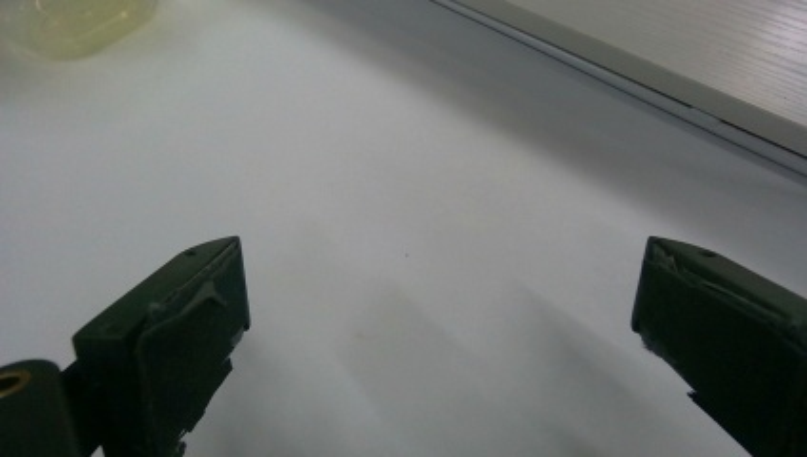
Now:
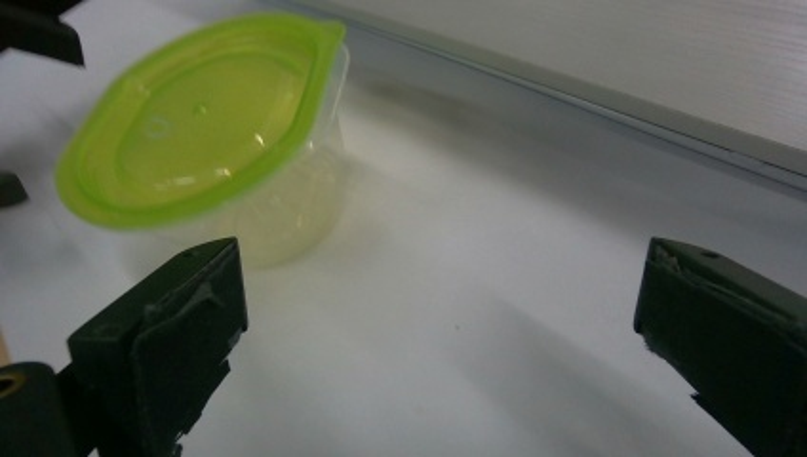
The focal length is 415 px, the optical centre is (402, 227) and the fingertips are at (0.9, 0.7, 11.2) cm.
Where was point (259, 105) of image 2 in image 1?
out of view
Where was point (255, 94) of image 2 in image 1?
out of view
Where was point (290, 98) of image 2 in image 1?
out of view
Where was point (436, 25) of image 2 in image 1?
out of view
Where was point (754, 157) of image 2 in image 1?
[712, 114]
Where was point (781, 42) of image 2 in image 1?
[746, 12]
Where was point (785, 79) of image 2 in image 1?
[748, 44]
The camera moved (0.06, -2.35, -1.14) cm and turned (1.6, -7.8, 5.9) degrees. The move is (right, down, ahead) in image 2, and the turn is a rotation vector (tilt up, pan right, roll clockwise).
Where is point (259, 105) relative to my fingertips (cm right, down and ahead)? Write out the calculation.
Match in image 1: out of view, so can't triangulate
Depth: about 14.7 cm
Right of the camera = (x - centre x) * depth / focal length = (259 - 402) * 14.7 / 415 = -5.1 cm
Down from the camera = (y - centre y) * depth / focal length = (105 - 227) * 14.7 / 415 = -4.3 cm
From the fingertips = (right, down, depth) - fingertips = (-5.1, -4.3, 14.7) - (0.9, 0.7, 11.2) = (-6.0, -5.0, 3.5) cm
Would closing now pinch that exact spot? no
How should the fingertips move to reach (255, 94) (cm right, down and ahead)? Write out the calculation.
Match in image 1: out of view, so can't triangulate
Depth: about 15.1 cm
Right of the camera = (x - centre x) * depth / focal length = (255 - 402) * 15.1 / 415 = -5.3 cm
Down from the camera = (y - centre y) * depth / focal length = (94 - 227) * 15.1 / 415 = -4.8 cm
From the fingertips = (right, down, depth) - fingertips = (-5.3, -4.8, 15.1) - (0.9, 0.7, 11.2) = (-6.2, -5.5, 3.9) cm
Would closing now pinch that exact spot? no
